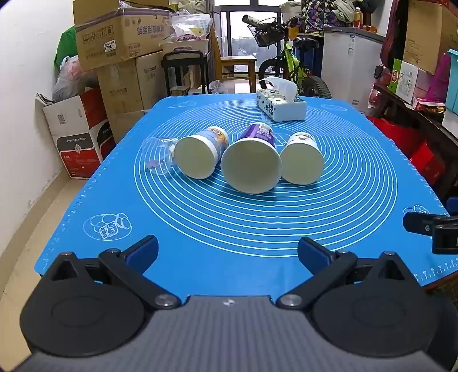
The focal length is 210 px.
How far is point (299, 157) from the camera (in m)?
0.286
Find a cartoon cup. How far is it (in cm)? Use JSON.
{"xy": [302, 162], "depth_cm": 28.9}
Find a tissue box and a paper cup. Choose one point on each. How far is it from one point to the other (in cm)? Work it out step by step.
Tissue box: at (269, 100), depth ≈ 48.2 cm
Paper cup: at (250, 163), depth ≈ 27.3 cm
Gap in the image plane ≈ 19.4 cm
Depth gap = 48.2 - 27.3 = 20.9 cm
Distance = √(gap in the image plane² + depth gap²) = √(19.4² + 20.9²) = 28.5 cm
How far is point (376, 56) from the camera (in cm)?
99.6
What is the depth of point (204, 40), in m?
0.774
